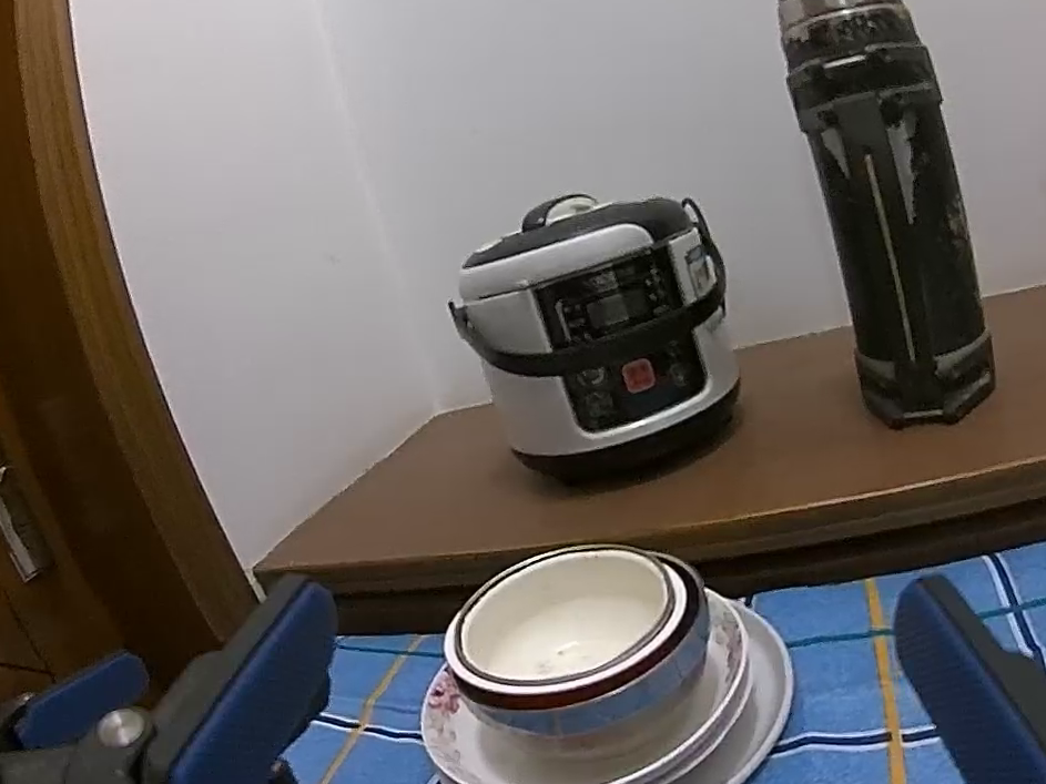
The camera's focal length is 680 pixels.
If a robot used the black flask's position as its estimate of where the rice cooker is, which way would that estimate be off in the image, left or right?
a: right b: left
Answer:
a
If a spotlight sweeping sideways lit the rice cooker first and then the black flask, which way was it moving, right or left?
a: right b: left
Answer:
a
